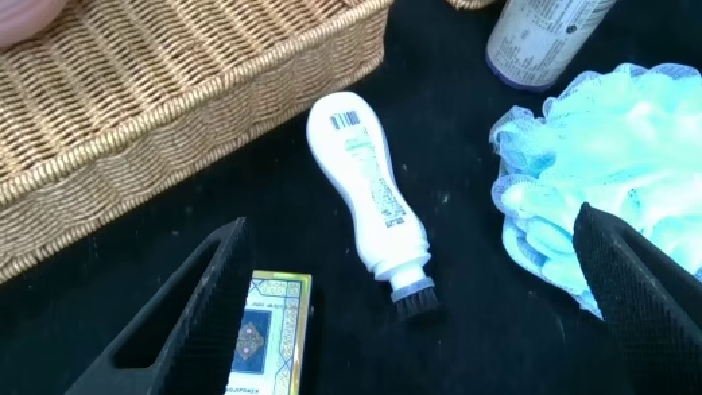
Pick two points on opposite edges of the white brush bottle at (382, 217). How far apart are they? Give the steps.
True size ≈ 14.7 cm
Edge pixels: (327, 96), (424, 310)
Size in pixels = √((424 - 327)² + (310 - 96)²) = 235 px
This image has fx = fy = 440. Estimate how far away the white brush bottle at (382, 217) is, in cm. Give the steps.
Depth = focal length × true size / size in pixels = 440 × 14.7 / 235 = 27.5 cm
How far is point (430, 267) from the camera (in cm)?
28.5
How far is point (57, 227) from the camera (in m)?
0.242
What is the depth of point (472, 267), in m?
0.289
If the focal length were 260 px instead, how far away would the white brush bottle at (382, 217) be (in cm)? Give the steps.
Depth = focal length × true size / size in pixels = 260 × 14.7 / 235 = 16.3 cm
